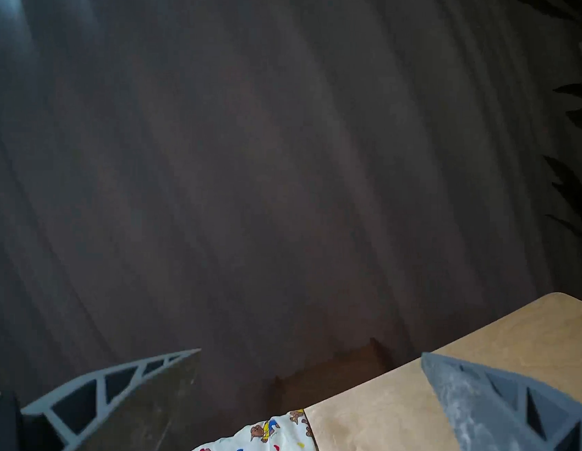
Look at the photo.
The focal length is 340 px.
[request] What depth would a depth sensor at the camera report for the point at x=274, y=345?
[reply] 1073 mm
[request] Pick the farther one: the point at x=239, y=371 or the point at x=500, y=81.
[reply] the point at x=239, y=371
[request] I'd like the distance from the camera to the point at x=370, y=124.
[reply] 937 mm
